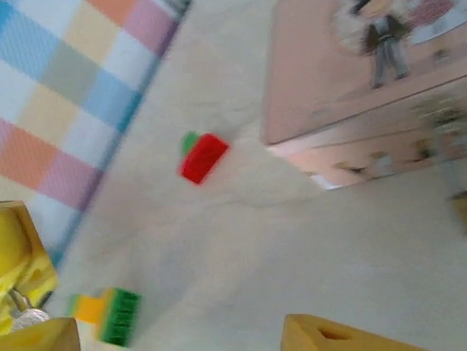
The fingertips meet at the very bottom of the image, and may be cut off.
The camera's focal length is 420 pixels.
1. left or right to line up w/ the pink box at column 406, row 22?
right
2. i need the depth for the pink box at column 406, row 22
Answer in millimetres.
280
3. How should the TCP move vertically in its camera image, up or down, to point straight at the pink box at column 406, row 22?
up
